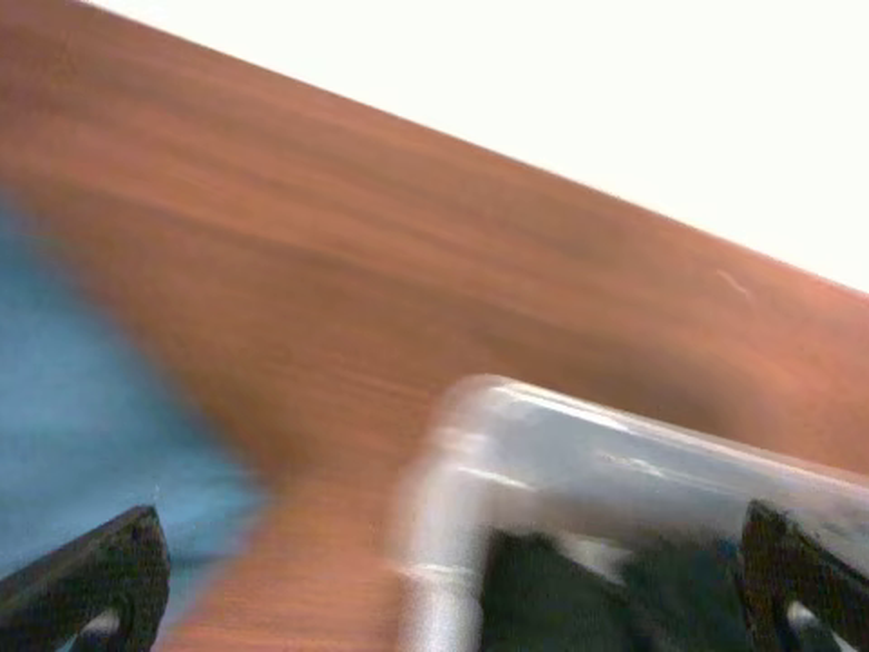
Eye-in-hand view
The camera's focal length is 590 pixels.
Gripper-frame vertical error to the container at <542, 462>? Move the gripper 16.9 centimeters down.
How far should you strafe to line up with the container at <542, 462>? Probably 5.4 centimeters to the right.
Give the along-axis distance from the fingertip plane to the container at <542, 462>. I'd say 22.7 centimeters.
